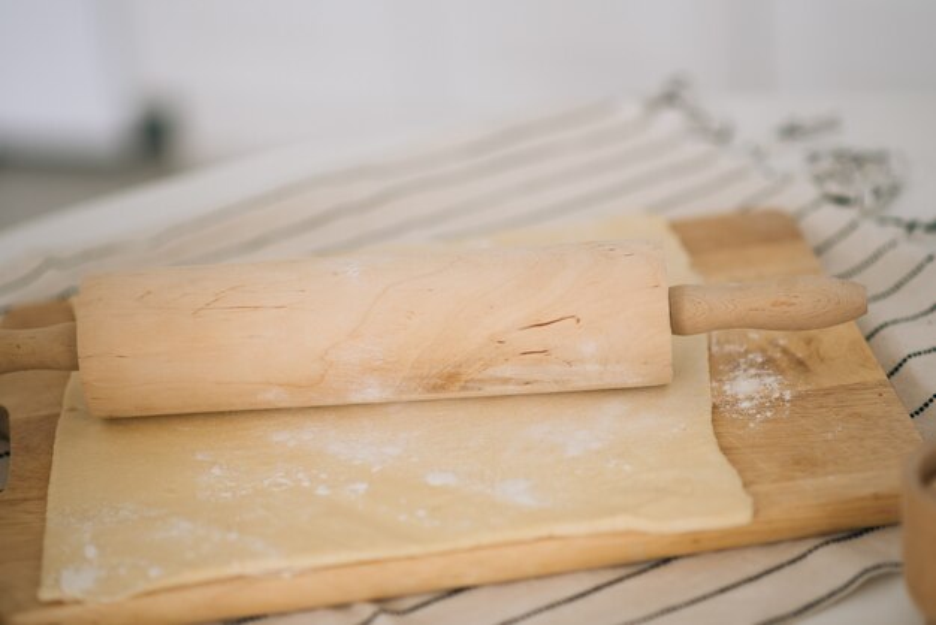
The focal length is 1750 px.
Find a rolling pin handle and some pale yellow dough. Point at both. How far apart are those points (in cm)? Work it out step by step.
Rolling pin handle: pixel (766, 305), depth: about 74.7 cm
Pale yellow dough: pixel (380, 476), depth: about 71.0 cm
Offset in the image plane: about 17.7 cm
Depth offset = 74.7 - 71.0 = 3.7 cm
Distance = sqrt(offset in the image plane^2 + depth offset^2) = sqrt(17.7^2 + 3.7^2) = 18.1 cm
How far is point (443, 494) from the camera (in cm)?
69.5
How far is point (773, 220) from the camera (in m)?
0.907
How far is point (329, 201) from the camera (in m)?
0.999
